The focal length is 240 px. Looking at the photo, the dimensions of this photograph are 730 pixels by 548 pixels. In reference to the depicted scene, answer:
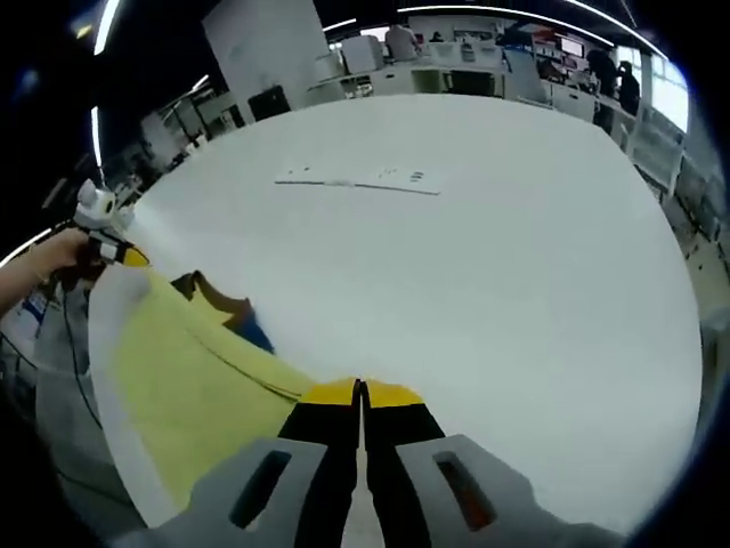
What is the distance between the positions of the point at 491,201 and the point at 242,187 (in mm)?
456

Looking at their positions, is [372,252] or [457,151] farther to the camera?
[457,151]

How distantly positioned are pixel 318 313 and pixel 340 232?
0.332ft

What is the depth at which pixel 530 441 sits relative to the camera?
0.331 ft

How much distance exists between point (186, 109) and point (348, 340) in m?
6.32

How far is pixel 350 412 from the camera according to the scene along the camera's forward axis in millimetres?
80

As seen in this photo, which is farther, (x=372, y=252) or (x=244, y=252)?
(x=244, y=252)

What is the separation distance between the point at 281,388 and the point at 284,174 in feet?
1.27

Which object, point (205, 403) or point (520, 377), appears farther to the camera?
point (205, 403)

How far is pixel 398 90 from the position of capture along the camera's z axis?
166.3cm

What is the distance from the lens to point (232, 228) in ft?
1.12

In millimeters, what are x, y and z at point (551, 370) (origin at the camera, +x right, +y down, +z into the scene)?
(139, 71, 125)

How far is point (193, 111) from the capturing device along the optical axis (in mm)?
3484

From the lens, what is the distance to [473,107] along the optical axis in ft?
1.55

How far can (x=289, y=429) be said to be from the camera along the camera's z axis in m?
0.07

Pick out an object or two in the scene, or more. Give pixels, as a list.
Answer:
- white board (257, 46)

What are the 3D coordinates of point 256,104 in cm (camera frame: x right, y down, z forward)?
(-118.8, -190.5, 203.9)

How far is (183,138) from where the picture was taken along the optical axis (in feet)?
12.50
